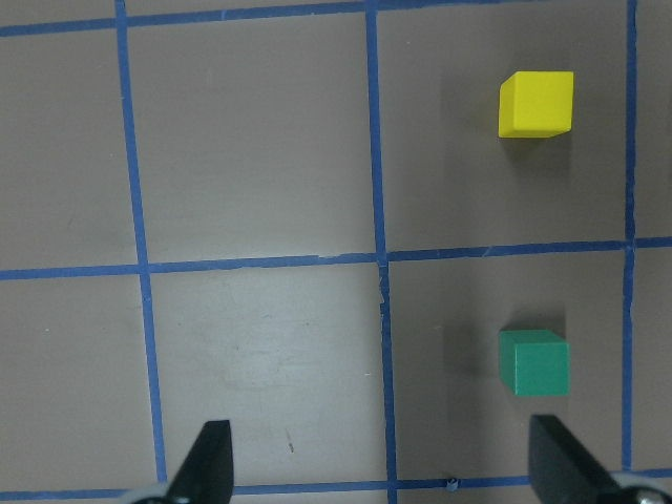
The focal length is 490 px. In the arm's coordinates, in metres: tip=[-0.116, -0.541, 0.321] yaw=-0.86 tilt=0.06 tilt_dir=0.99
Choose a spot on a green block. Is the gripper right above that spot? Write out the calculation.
Green block: at (532, 356)
Going straight down, the gripper lands at: (360, 294)
Gap right in the image ≈ 0.153 m
Gap up in the image ≈ -0.052 m
Image right, in the arm's axes = (cos(yaw), sin(yaw)) = (cos(-0.86), sin(-0.86)) = (0.652, -0.758)
Image up, in the arm's axes = (-sin(yaw), cos(yaw)) = (0.758, 0.652)
Move = gap right × image right + gap up × image up = 0.153 × (0.652, -0.758) + (-0.052) × (0.758, 0.652) = (0.060, -0.150) m
Target = tip + move = (-0.116, -0.541) + (0.060, -0.150) = (-0.056, -0.691) m
Distance to move = √(0.060² + (-0.150)²) = 0.162 m
Lined up (within 0.02 m)? 0.162 ≥ 0.02, so no
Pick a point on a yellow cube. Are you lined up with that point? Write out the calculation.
Yellow cube: at (536, 99)
Going straight down, the gripper lands at: (360, 294)
Gap right in the image ≈ 0.153 m
Gap up in the image ≈ 0.173 m
Image right, in the arm's axes = (cos(yaw), sin(yaw)) = (cos(-0.86), sin(-0.86)) = (0.652, -0.758)
Image up, in the arm's axes = (-sin(yaw), cos(yaw)) = (0.758, 0.652)
Move = gap right × image right + gap up × image up = 0.153 × (0.652, -0.758) + 0.173 × (0.758, 0.652) = (0.231, -0.003) m
Target = tip + move = (-0.116, -0.541) + (0.231, -0.003) = (0.115, -0.544) m
Distance to move = √(0.231² + (-0.003)²) = 0.231 m
Lined up (within 0.02 m)? 0.231 ≥ 0.02, so no
